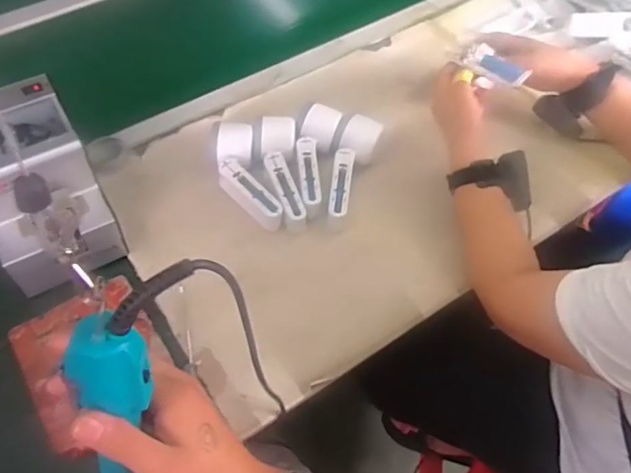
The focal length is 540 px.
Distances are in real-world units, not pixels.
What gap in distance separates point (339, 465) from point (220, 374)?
0.68 meters

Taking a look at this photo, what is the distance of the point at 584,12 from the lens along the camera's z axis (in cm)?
90.0

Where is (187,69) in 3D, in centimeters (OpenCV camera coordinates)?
(-26.6, -34.7, 109.9)

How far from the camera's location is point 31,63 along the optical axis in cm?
82.7

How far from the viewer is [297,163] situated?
67.3cm

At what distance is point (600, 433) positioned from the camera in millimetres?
654

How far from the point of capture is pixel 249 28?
115.5 centimetres

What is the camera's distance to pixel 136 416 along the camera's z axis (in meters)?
0.33

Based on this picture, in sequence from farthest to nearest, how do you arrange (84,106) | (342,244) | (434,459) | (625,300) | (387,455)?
(387,455) → (434,459) → (84,106) → (342,244) → (625,300)

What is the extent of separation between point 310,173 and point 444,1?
44.9 cm

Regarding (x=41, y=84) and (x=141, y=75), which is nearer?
(x=41, y=84)

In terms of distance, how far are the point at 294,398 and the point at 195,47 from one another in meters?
0.81

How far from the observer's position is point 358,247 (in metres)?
0.65

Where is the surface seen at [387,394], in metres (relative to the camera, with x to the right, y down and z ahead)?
(0.142, 0.320, 1.103)

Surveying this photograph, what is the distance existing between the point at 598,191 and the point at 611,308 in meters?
0.30

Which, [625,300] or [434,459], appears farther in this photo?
[434,459]

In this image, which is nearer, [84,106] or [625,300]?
[625,300]

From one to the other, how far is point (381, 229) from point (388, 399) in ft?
1.85

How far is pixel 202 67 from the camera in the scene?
3.683 ft

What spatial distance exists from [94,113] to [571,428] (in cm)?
89.9

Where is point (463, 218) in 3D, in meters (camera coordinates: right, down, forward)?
(0.168, -0.021, 0.638)

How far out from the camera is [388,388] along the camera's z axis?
3.612 ft

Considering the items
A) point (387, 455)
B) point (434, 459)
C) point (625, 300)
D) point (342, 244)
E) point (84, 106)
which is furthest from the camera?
point (387, 455)
